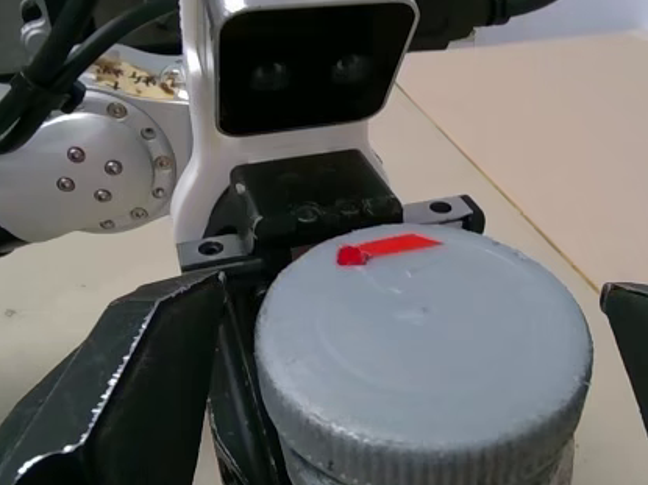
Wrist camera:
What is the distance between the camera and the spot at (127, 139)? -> 21.1cm
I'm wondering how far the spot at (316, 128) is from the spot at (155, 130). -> 8.7cm
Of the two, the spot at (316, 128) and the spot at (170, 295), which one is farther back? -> The spot at (316, 128)
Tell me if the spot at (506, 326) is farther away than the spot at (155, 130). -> No
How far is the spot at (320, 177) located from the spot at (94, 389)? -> 9.3cm
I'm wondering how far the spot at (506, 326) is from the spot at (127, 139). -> 16.0cm
